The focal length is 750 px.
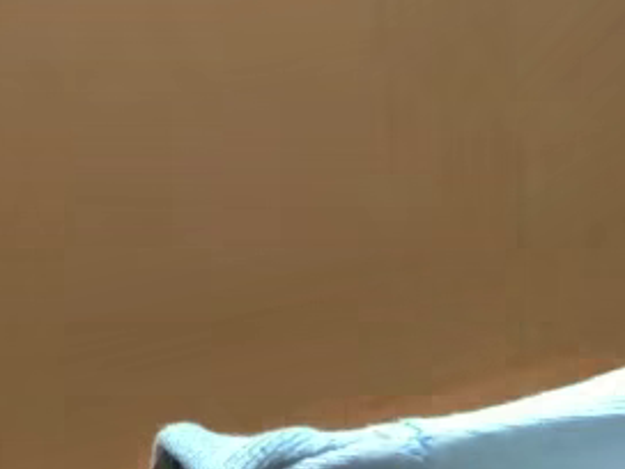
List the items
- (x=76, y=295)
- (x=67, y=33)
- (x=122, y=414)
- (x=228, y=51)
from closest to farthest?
(x=67, y=33), (x=228, y=51), (x=76, y=295), (x=122, y=414)

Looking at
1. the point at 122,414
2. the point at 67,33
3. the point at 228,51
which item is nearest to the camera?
the point at 67,33

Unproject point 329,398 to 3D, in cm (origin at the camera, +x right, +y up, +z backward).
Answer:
(1.7, -19.7, -91.1)

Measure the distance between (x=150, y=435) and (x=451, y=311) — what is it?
37.8 centimetres

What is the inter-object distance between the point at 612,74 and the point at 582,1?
90 mm

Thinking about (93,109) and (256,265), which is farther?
(256,265)

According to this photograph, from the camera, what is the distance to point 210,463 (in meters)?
0.09

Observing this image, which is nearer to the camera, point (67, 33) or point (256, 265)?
point (67, 33)

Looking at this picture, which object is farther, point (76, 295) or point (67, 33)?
point (76, 295)

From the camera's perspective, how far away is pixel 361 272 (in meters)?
0.82

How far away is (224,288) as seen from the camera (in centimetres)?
78.0

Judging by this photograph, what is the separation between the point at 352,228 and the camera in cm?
78.5

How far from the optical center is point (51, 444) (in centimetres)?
83.5

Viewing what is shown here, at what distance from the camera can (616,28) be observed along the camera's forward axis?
0.74 metres

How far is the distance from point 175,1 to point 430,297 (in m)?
0.44

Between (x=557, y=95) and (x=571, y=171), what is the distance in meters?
0.09

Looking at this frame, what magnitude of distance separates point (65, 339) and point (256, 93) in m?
0.33

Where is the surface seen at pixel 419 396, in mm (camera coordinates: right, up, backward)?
(125, -197, -937)

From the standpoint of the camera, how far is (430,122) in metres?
0.74

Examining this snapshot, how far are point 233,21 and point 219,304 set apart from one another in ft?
0.99

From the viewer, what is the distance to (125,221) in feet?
2.31

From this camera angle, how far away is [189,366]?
2.711ft

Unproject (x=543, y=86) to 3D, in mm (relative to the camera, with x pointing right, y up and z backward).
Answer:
(220, 144, -756)
